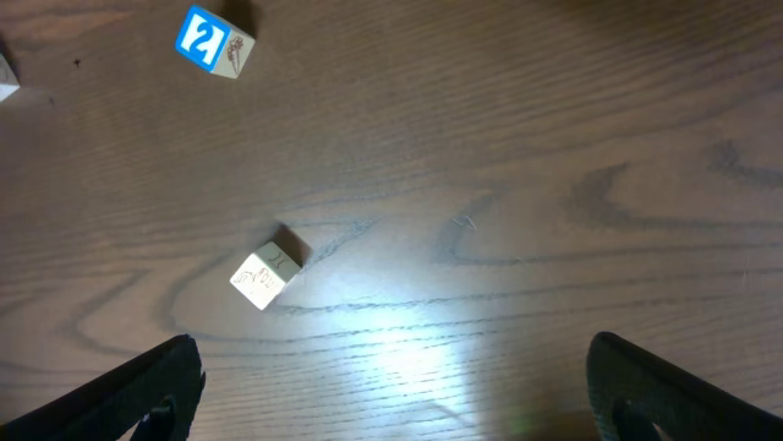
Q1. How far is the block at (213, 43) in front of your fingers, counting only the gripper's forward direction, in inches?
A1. 7.4 inches

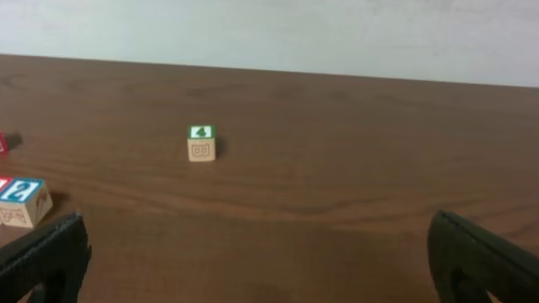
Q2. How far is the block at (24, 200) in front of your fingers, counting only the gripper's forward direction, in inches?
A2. 6.3 inches

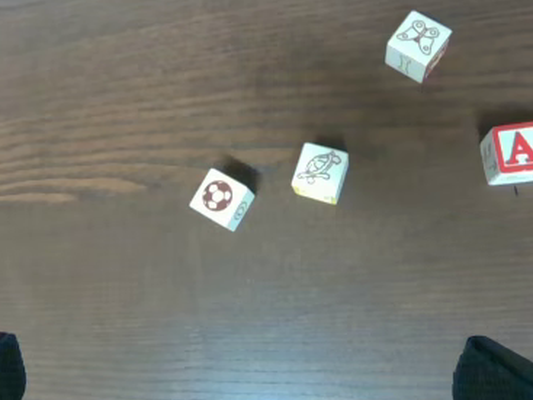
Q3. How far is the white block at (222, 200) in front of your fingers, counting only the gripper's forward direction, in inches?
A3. 8.3 inches

